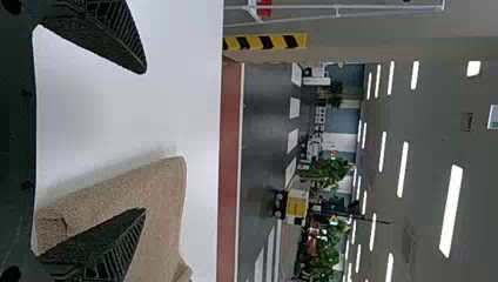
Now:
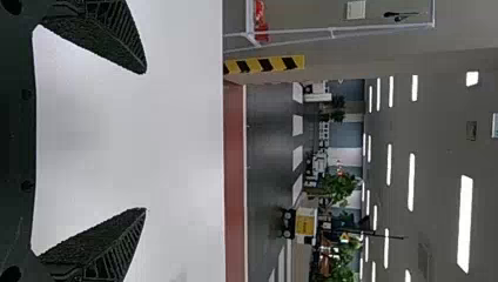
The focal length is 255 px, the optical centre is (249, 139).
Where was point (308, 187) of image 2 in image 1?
[301, 170]
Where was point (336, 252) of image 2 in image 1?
[324, 233]
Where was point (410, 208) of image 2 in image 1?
[399, 195]
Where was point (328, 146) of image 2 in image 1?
[323, 130]
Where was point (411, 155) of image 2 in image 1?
[405, 144]
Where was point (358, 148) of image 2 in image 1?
[353, 134]
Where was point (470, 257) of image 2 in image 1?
[452, 245]
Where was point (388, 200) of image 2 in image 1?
[378, 186]
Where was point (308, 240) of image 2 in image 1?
[298, 221]
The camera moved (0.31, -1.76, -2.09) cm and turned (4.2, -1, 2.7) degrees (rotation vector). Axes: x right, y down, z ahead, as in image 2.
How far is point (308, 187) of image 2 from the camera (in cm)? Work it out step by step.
In image 1: (301, 170)
Lens distortion: small
With the camera's turn undone = (301, 170) rotated by (-4.2, 1, -2.7) degrees = (308, 187)
Shift in x = 308 - 308 = 0 px, too small to triangulate
Depth ≈ 854.2 cm
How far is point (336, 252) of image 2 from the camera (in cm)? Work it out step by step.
In image 1: (324, 233)
Lens distortion: small
With the camera's turn undone = (324, 233) rotated by (-4.2, 1, -2.7) degrees = (336, 252)
Shift in x = 336 - 336 = 0 px, too small to triangulate
Depth ≈ 1131.3 cm
